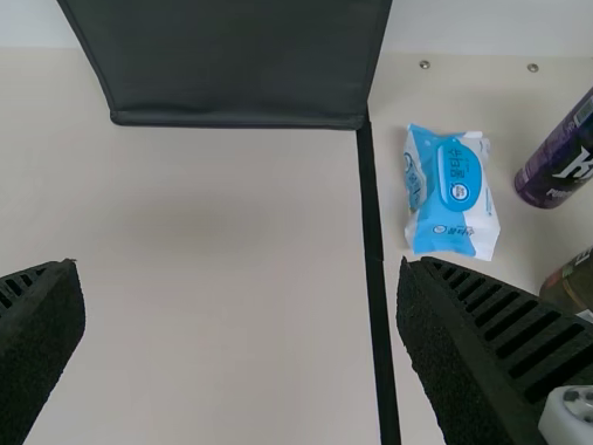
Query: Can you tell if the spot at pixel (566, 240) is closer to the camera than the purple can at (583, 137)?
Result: No.
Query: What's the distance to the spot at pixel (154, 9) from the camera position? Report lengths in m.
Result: Approximately 0.413 m.
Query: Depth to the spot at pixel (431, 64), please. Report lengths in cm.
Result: Approximately 61.2 cm.
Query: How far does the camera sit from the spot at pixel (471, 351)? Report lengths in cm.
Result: Approximately 7.9 cm.
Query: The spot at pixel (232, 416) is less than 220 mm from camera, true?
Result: No.
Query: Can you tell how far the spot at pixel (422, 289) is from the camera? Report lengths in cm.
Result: Approximately 9.9 cm.
